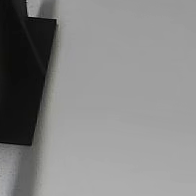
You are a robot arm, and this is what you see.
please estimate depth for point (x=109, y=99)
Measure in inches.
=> Close to 17.4 inches.
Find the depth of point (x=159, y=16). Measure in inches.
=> It's 20.3 inches away.
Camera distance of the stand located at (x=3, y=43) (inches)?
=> I'd estimate 15.9 inches.
